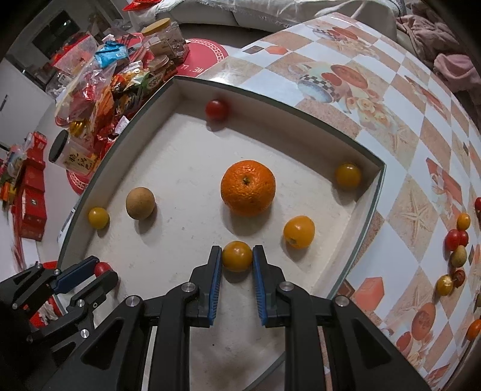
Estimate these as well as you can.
measured depth of the yellow tomato at (237, 253): 4 in.
